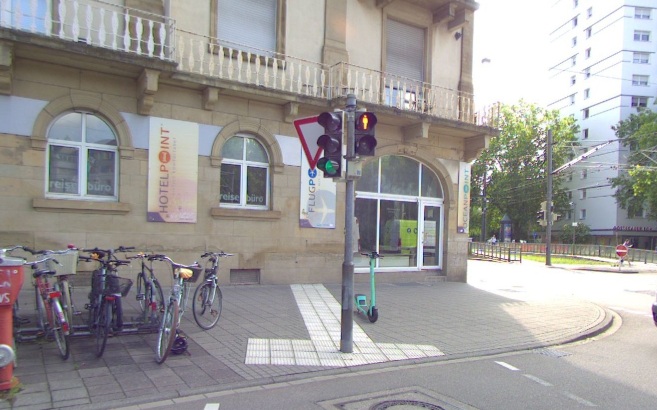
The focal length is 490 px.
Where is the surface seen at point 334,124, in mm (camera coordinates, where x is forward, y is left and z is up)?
(6716, -74, 1038)

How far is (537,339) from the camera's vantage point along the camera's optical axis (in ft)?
25.2

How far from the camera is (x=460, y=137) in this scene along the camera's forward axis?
16074mm

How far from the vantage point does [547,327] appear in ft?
27.6

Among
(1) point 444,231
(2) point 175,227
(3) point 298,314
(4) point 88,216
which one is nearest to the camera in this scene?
(3) point 298,314

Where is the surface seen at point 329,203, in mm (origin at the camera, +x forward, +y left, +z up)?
(13264, -4, 41)

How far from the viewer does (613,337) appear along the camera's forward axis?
7.95 metres

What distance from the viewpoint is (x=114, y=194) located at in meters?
10.3

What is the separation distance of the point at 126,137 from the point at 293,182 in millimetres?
4127

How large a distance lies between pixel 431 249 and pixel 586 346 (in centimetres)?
880

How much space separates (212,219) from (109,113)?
10.1 feet

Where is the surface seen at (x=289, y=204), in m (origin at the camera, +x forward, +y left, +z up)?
(12.61, 1.00, 0.01)

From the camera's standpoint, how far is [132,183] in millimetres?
10525

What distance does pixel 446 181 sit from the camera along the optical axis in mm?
15748

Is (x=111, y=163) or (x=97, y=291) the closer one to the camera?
(x=97, y=291)

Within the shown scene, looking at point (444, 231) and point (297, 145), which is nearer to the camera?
point (297, 145)

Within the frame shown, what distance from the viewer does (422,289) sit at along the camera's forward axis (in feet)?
40.2

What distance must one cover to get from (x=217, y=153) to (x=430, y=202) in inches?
285

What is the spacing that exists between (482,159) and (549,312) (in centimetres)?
6986

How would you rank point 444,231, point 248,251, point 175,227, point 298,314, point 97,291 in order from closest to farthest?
point 97,291
point 298,314
point 175,227
point 248,251
point 444,231

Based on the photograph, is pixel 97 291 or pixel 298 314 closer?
pixel 97 291

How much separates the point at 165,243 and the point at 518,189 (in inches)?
2587

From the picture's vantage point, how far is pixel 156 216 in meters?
10.7
